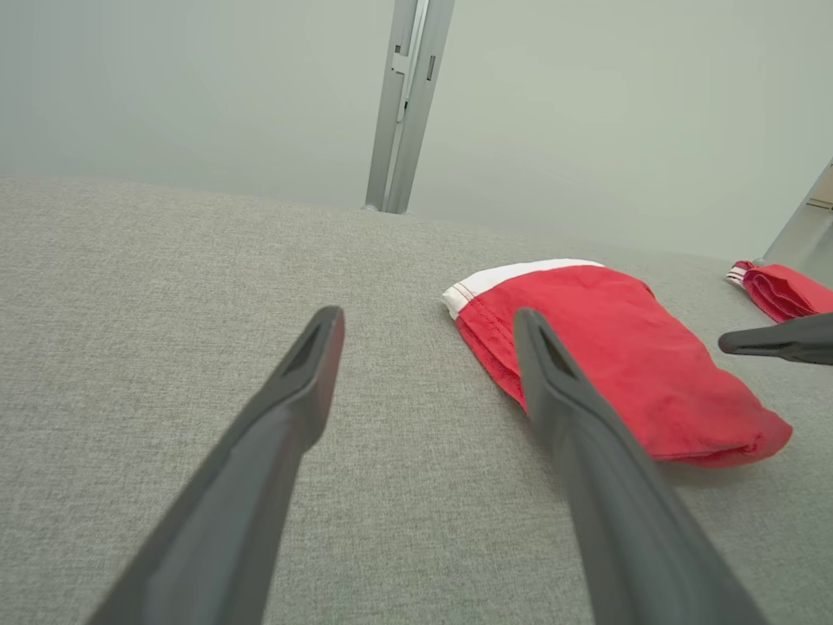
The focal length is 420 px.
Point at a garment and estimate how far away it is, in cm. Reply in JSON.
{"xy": [698, 422], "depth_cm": 21.0}
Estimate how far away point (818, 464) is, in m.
0.275
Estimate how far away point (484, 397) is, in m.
0.252
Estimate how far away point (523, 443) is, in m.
0.233
